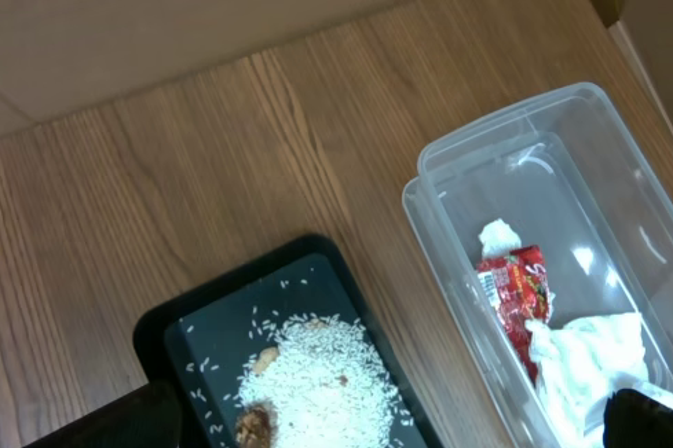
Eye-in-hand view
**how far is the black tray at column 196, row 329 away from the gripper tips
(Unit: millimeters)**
359

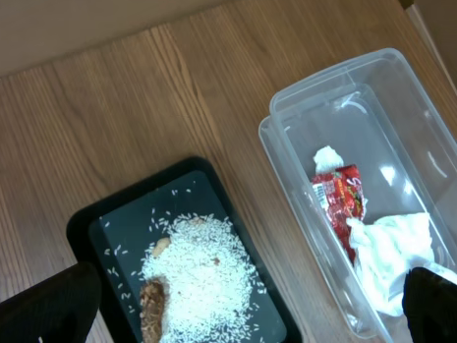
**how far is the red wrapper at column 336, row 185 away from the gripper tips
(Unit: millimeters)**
331

